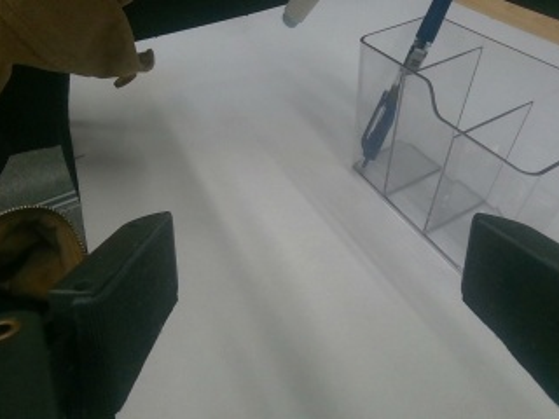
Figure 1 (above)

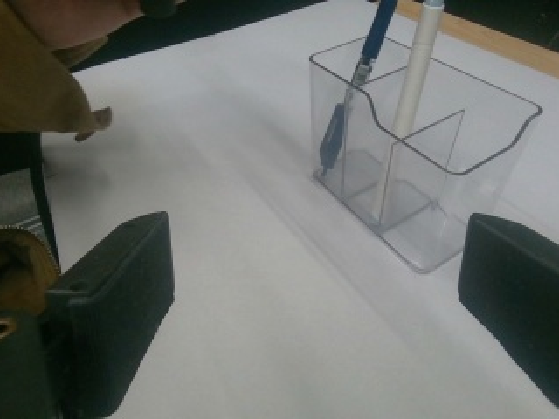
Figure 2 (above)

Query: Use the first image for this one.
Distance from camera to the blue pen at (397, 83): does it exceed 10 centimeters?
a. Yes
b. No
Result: a.
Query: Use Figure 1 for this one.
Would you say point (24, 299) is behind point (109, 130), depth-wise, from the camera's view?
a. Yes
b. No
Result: b.
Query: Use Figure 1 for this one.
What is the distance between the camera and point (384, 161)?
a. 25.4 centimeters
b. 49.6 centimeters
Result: a.
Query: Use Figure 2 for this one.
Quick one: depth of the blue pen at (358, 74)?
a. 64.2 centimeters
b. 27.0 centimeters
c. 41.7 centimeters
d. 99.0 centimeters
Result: b.
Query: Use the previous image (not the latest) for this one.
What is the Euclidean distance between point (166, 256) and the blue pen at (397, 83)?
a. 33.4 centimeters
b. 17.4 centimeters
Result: b.
